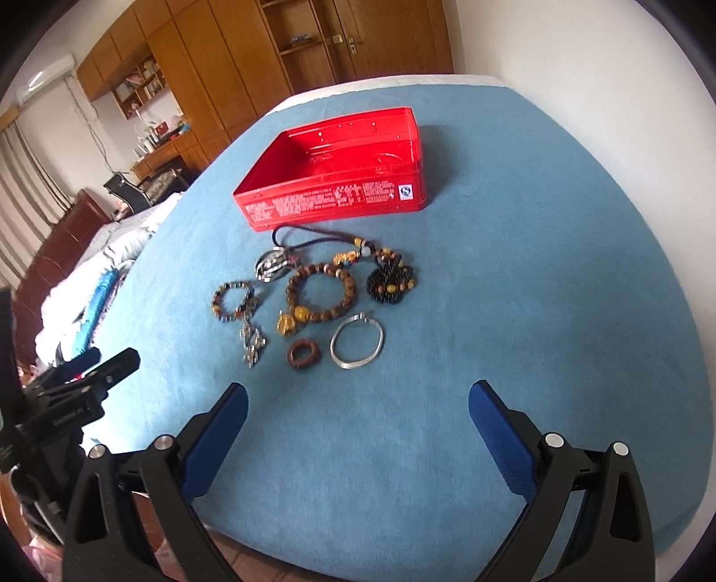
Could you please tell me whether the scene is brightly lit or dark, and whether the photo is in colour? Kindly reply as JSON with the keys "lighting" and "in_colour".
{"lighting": "bright", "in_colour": true}
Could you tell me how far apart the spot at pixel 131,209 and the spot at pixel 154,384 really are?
259.2 cm
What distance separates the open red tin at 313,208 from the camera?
32.1 cm
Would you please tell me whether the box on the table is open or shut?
The box is open at the top.
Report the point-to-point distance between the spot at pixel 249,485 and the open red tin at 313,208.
30.4 cm
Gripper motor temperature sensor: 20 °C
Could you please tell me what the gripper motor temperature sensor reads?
The gripper motor temperature sensor reads 20 °C.
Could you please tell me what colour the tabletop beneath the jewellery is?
The tabletop is blue.
